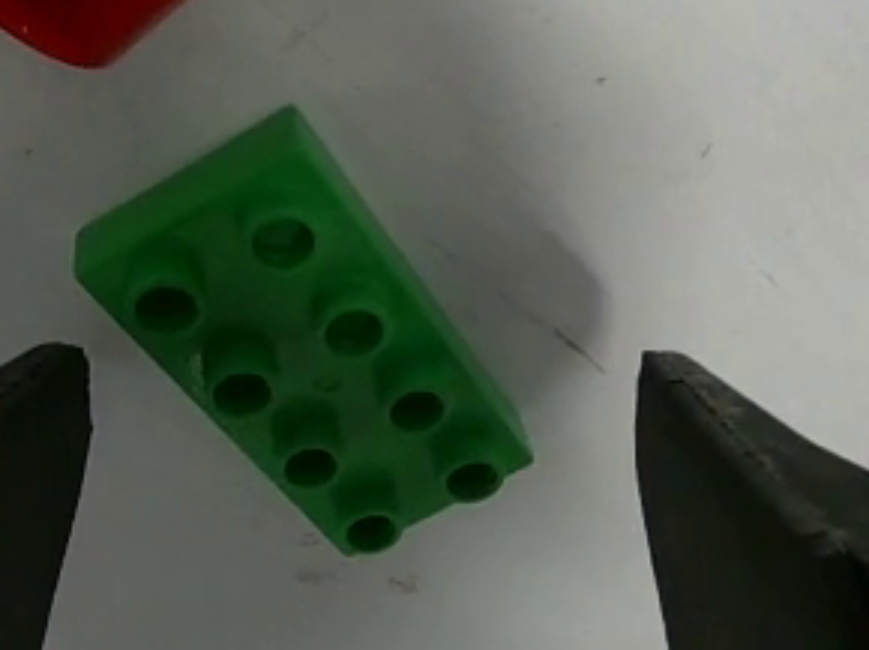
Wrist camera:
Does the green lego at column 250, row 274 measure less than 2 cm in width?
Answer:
no
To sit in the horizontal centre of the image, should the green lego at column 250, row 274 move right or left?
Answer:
right
